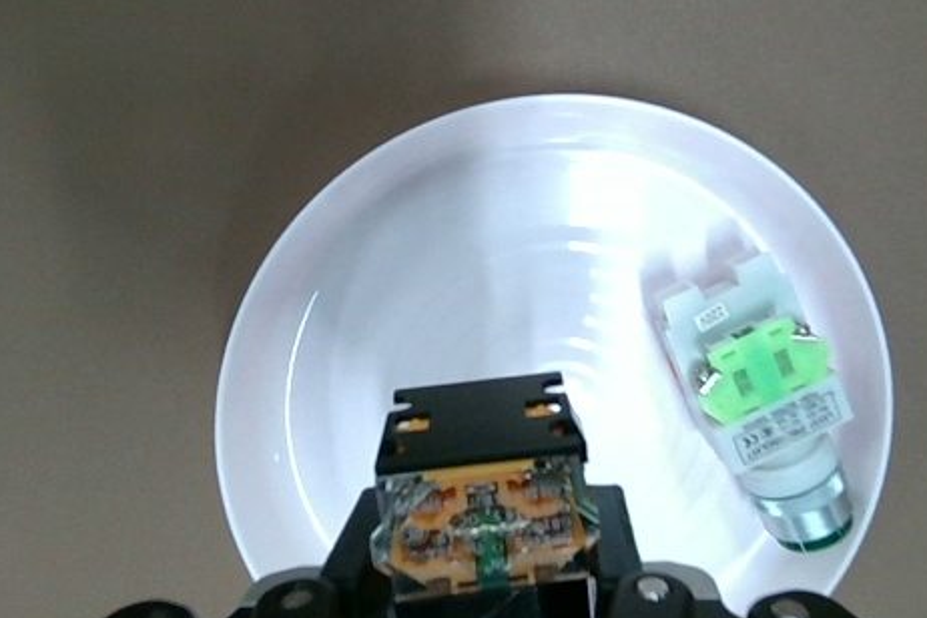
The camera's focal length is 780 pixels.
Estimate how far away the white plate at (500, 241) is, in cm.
21.0
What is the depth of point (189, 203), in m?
0.21
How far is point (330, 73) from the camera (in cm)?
20.7
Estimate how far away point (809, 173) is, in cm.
22.4
